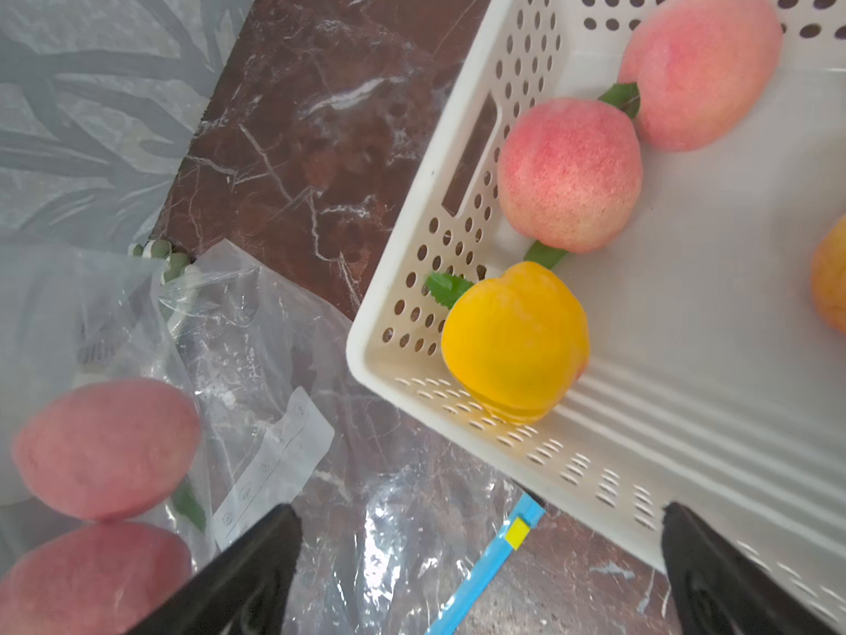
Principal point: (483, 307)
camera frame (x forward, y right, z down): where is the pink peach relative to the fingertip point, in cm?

(7.6, 4.2, -10.9)

